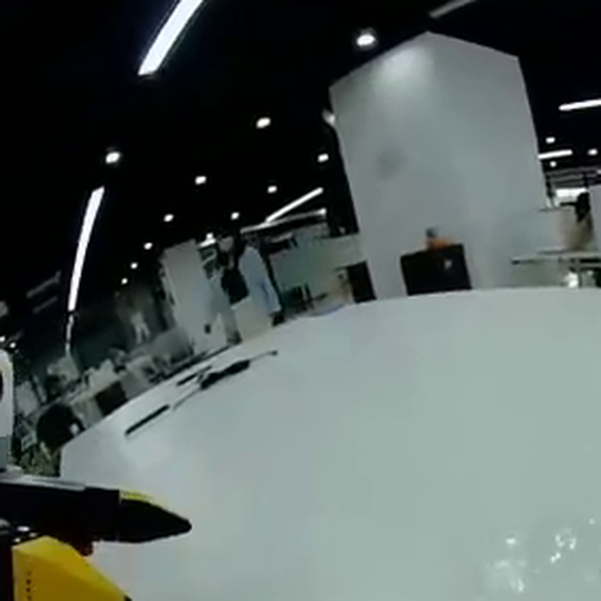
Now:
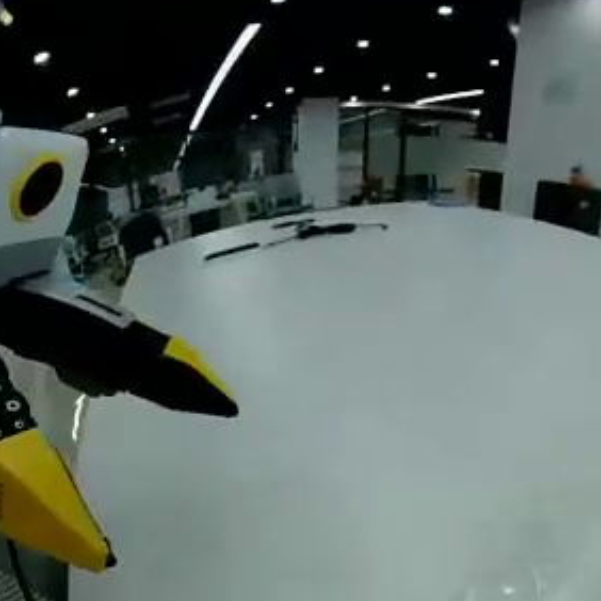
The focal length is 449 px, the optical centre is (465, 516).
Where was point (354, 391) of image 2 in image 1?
[298, 502]
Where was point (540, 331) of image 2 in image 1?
[441, 394]
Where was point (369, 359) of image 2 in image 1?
[301, 471]
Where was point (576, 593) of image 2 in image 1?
[542, 592]
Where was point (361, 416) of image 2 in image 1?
[310, 521]
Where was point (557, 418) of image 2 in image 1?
[478, 461]
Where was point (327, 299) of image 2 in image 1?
[247, 433]
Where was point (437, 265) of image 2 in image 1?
[334, 369]
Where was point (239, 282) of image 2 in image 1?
[164, 443]
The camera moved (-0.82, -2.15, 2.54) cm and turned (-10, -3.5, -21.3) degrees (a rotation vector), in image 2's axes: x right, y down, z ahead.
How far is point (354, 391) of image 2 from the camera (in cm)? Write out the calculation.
In image 1: (298, 502)
Lens distortion: too large to triangulate
Depth ≈ 31.3 cm
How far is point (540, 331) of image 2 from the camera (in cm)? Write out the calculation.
In image 1: (441, 394)
Lens distortion: too large to triangulate
Depth ≈ 42.6 cm
